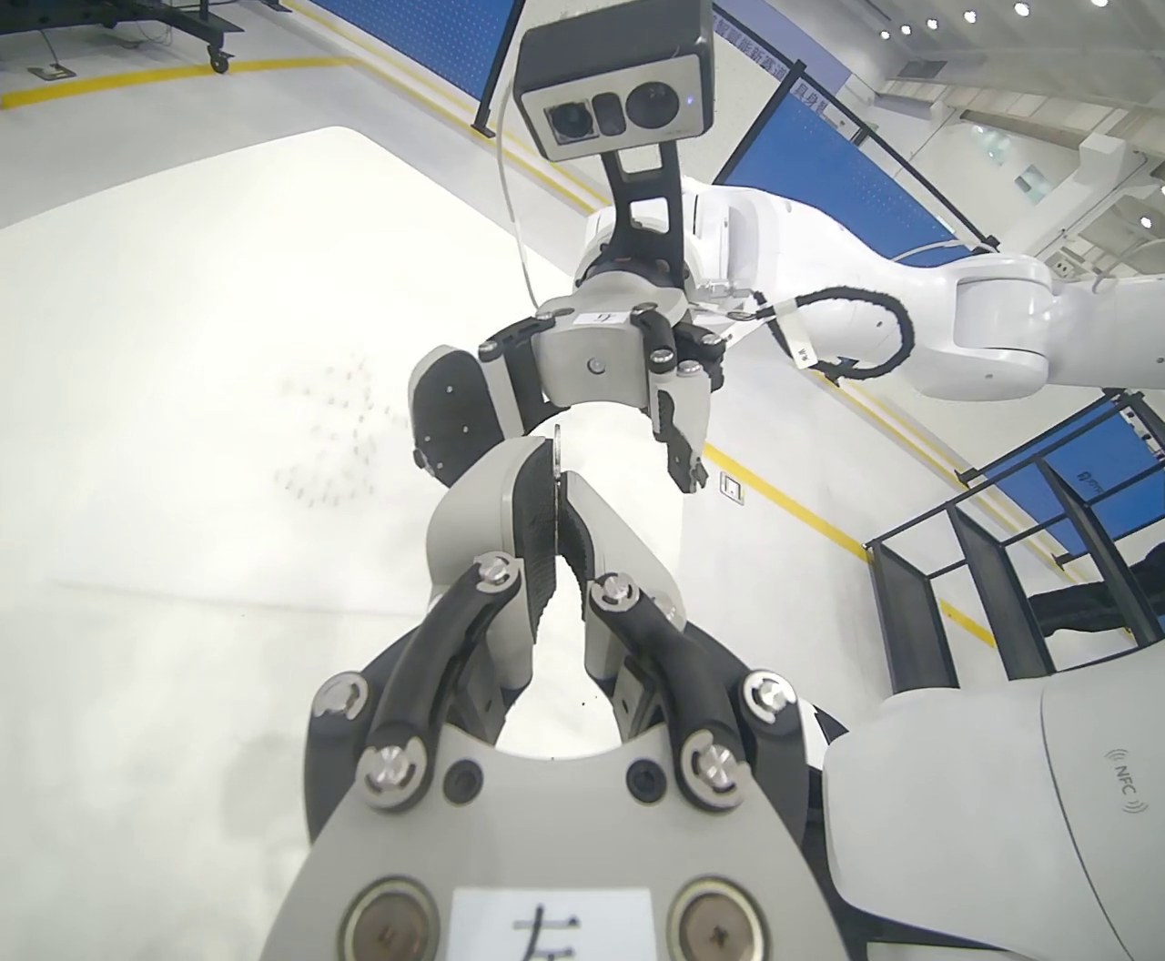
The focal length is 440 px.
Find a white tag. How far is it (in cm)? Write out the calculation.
Position in the image: (621, 315)
Opposite edges: (574, 319), (628, 317)
Apparent size = √((628 − 574)² + (319 − 317)²) = 54 px
Actual size ≈ 2.3 cm
Distance from the camera = focal length × actual size ÷ apparent size = 440 × 2.3 ÷ 54 = 18.7 cm
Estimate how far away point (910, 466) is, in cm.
284.6
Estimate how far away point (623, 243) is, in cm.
22.6
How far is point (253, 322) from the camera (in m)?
0.32
